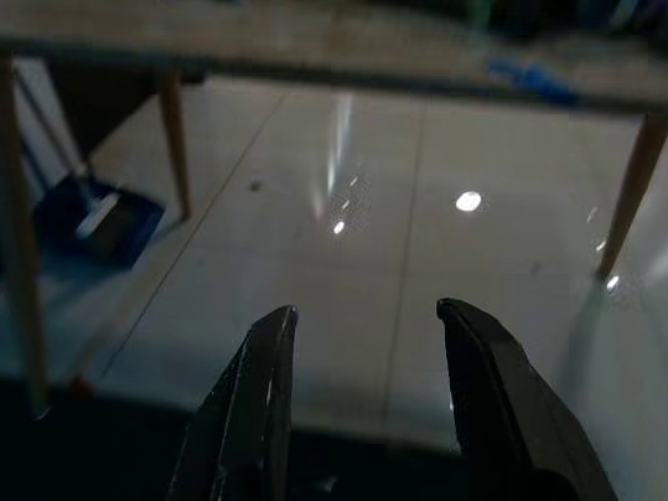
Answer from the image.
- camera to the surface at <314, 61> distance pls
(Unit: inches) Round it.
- The surface at <314, 61> has a depth from the camera of 15 inches.
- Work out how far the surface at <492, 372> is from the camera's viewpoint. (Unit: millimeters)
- The surface at <492, 372> has a depth from the camera of 80 millimeters.
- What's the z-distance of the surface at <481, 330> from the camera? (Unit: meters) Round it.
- From the viewpoint of this photo, the surface at <481, 330> is 0.09 meters away.
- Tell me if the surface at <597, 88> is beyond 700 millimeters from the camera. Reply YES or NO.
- NO.
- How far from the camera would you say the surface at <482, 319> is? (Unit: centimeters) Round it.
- The z-distance from the camera to the surface at <482, 319> is 10 centimeters.
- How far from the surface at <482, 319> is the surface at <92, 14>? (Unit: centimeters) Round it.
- The distance of the surface at <92, 14> from the surface at <482, 319> is about 50 centimeters.
